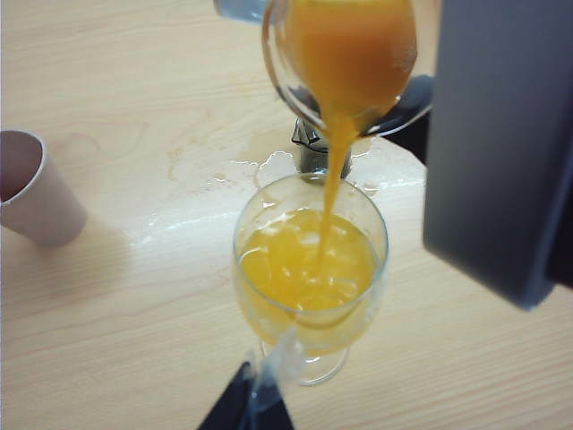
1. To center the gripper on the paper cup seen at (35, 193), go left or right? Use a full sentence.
The lateral correction needed for the paper cup seen at (35, 193) is to the left.
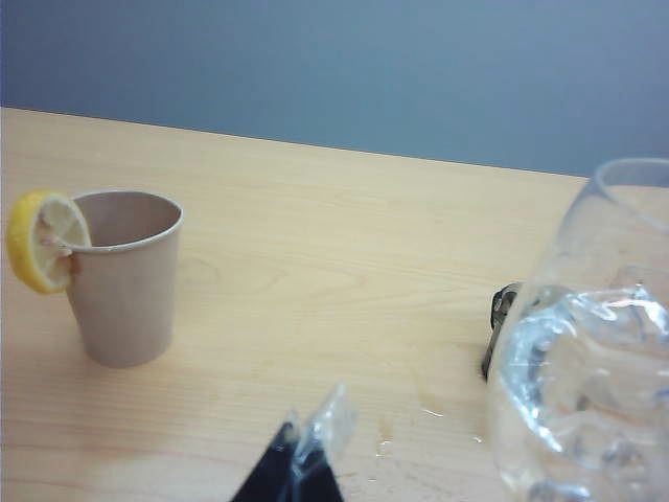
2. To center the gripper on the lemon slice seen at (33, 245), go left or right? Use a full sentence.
The lateral correction needed for the lemon slice seen at (33, 245) is to the left.
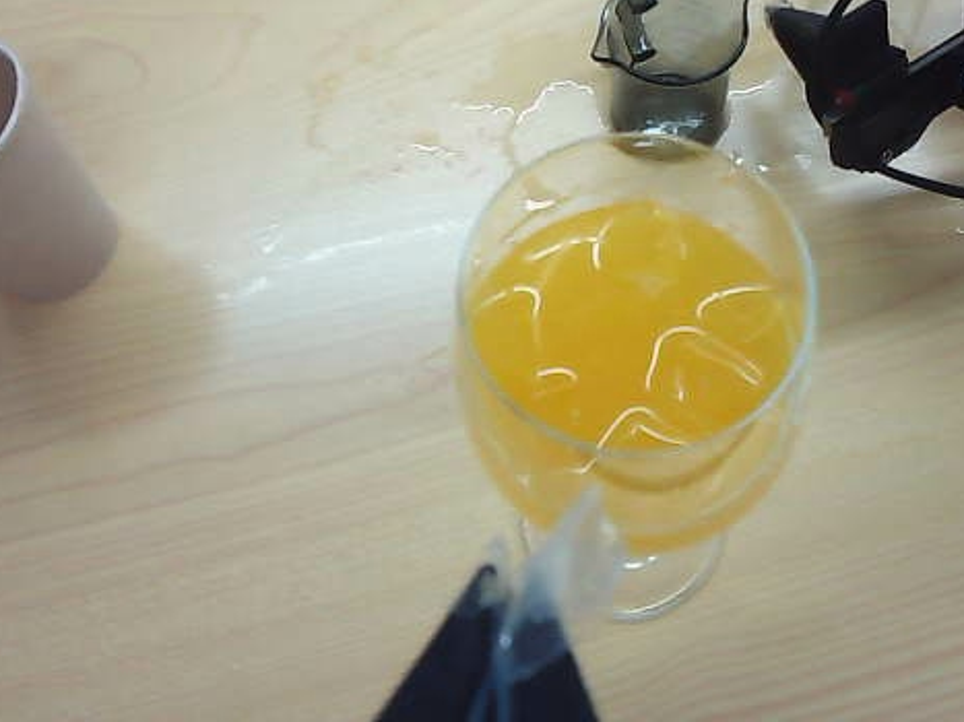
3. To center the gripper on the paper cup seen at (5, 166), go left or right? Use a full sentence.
The lateral correction needed for the paper cup seen at (5, 166) is to the left.
